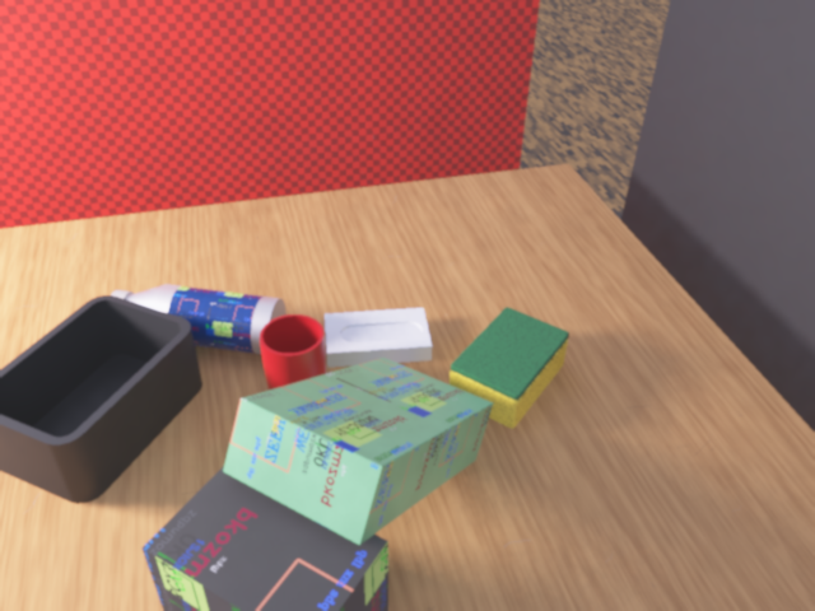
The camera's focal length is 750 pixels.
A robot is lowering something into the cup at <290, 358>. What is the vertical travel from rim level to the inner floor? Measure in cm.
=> 6.2
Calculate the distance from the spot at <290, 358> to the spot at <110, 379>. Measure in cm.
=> 17.8
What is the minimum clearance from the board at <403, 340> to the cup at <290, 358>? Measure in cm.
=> 1.3
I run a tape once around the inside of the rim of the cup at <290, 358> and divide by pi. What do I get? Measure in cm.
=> 4.7
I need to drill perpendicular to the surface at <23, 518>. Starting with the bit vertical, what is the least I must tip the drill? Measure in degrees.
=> 0
